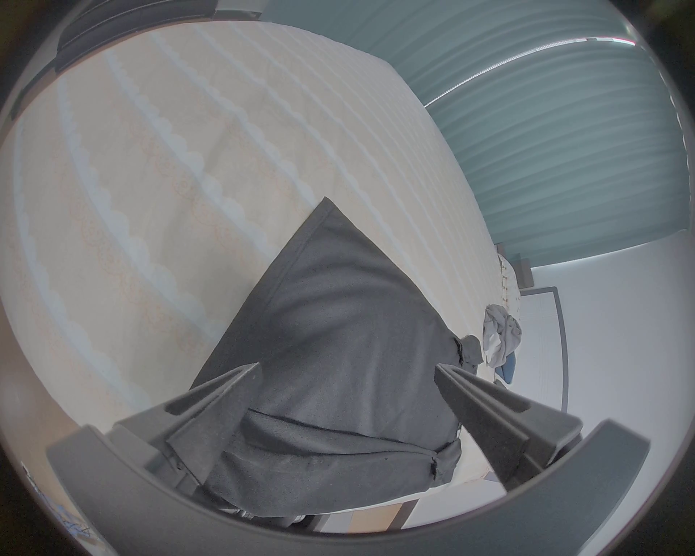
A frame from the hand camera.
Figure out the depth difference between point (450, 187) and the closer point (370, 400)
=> roughly 381 mm
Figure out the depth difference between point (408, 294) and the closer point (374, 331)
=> roughly 50 mm
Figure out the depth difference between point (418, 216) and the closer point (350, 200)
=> roughly 119 mm
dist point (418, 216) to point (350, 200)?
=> roughly 184 mm
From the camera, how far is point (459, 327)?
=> roughly 410 mm
